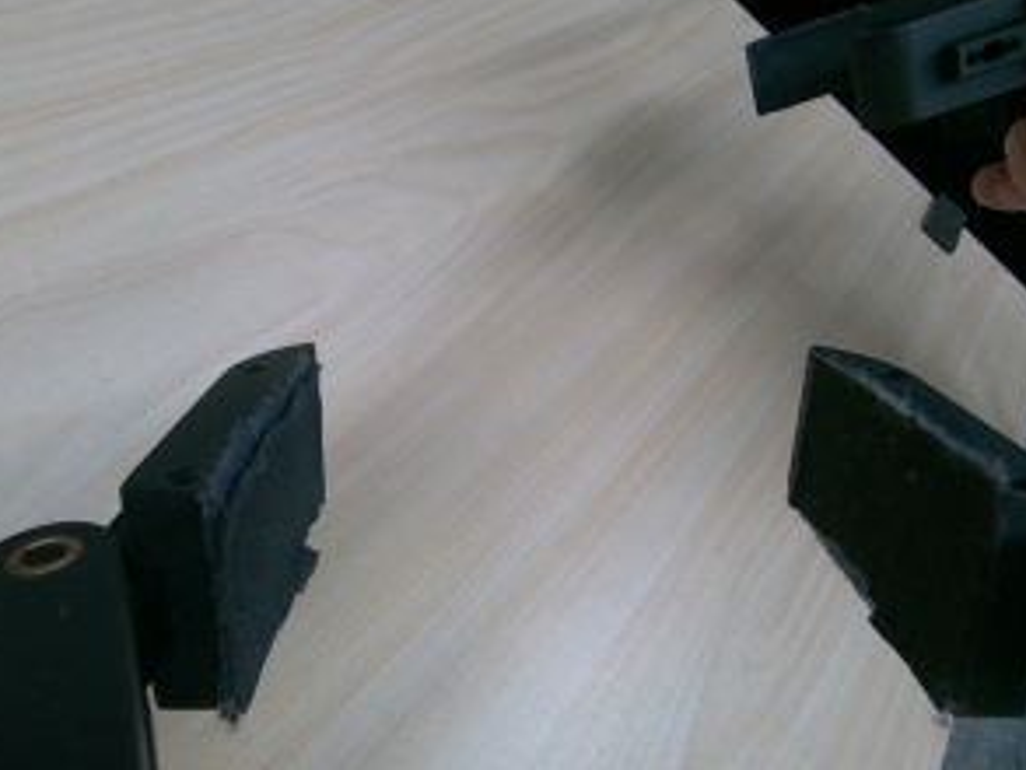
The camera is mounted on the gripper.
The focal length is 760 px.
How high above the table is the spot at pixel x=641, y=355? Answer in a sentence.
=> Relative to the table, the height of the spot at pixel x=641, y=355 is 0 millimeters.
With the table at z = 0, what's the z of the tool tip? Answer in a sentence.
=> The fingertips are 92 millimeters off the table.
